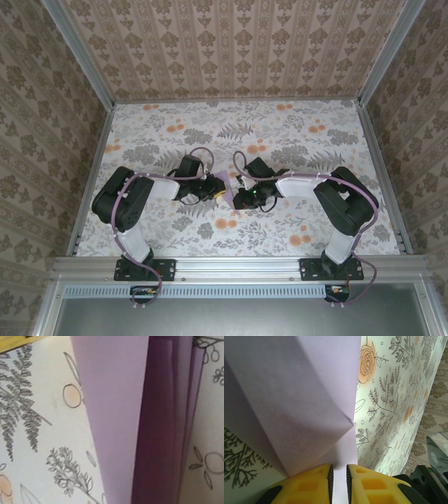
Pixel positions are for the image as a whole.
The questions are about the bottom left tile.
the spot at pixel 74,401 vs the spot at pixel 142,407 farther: The spot at pixel 74,401.
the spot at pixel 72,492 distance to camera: 4.7 inches.
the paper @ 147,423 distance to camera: 3.5 inches.
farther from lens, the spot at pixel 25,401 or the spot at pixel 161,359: The spot at pixel 25,401.
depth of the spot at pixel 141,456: 3.6 inches.
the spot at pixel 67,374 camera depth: 4.3 inches.
